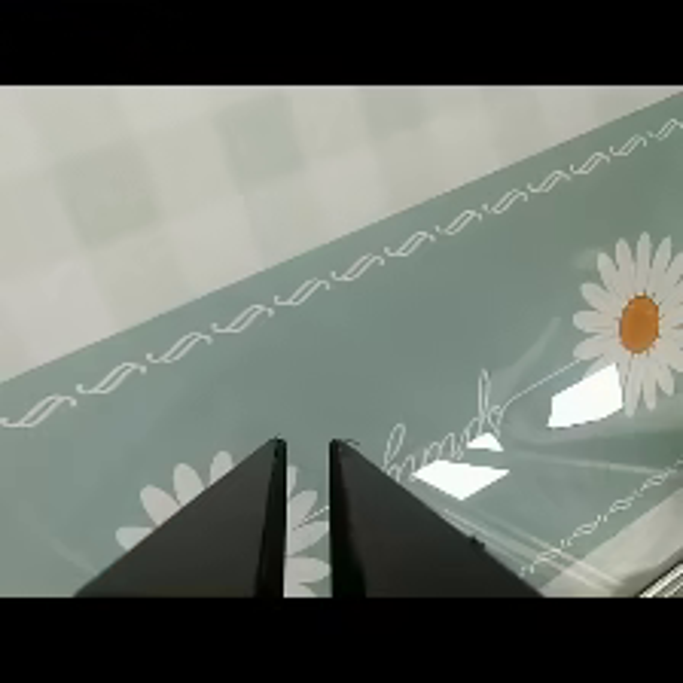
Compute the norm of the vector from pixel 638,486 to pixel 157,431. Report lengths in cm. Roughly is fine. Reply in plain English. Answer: The distance of pixel 638,486 from pixel 157,431 is about 34 cm.
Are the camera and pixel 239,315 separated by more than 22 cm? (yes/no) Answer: Yes.
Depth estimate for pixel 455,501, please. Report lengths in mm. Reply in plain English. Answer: Relative to the camera, pixel 455,501 sits at a depth of 433 mm.
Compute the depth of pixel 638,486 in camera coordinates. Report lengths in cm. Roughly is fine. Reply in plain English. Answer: The distance between the lens and pixel 638,486 is 50 cm.
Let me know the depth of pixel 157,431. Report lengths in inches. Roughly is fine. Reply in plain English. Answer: The distance between the lens and pixel 157,431 is 14 in.
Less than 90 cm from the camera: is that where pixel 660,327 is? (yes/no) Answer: Yes.
